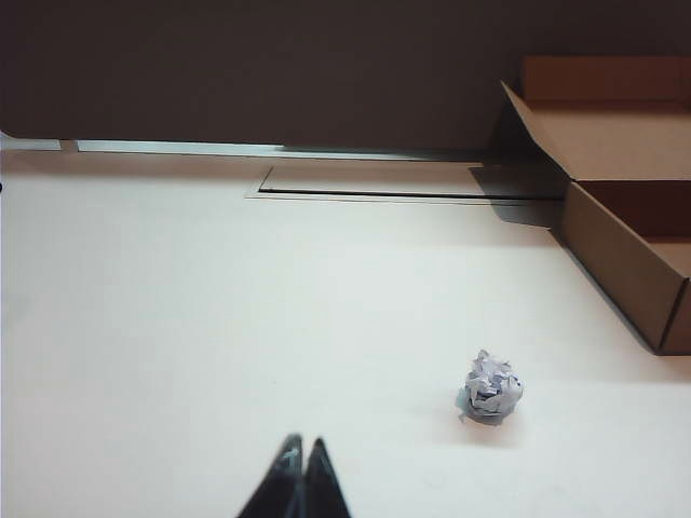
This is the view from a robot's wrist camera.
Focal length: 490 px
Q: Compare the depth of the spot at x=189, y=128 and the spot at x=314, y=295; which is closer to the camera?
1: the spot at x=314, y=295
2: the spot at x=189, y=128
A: 1
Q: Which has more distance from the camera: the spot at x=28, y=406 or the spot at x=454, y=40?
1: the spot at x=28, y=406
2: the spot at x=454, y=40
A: 2
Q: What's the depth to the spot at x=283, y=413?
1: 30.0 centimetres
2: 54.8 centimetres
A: 1
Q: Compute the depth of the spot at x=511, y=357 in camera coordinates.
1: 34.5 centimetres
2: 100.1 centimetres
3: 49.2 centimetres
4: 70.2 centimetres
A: 1
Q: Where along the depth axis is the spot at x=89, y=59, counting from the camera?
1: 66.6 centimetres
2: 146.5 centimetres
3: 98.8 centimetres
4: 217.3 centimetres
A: 1
